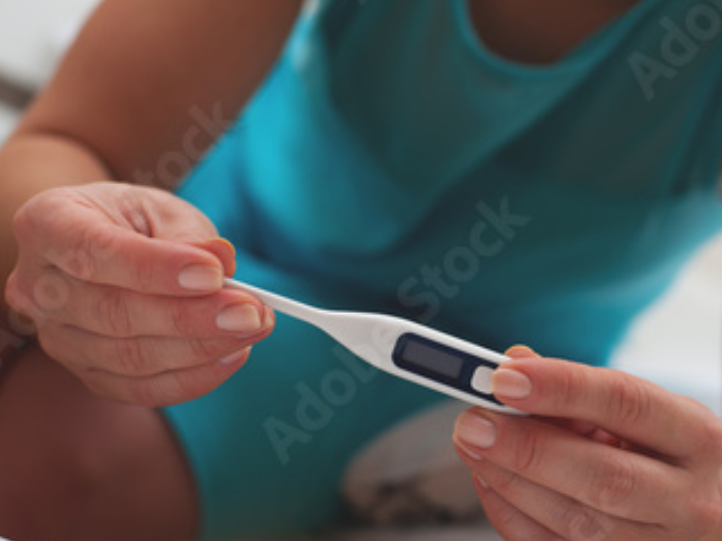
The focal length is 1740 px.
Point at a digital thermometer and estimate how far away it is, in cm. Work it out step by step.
Position in the image: (401, 347)
Endpoints: (225, 281), (523, 413)
Size in the image = sqrt((523 - 225)^2 + (413 - 281)^2) = 326 px
Real size: about 10.3 cm
Distance = focal length * real size / size in the image = 1740 * 10.3 / 326 = 55.0 cm
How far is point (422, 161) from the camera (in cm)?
77.7
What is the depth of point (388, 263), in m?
0.803
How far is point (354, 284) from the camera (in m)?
0.815
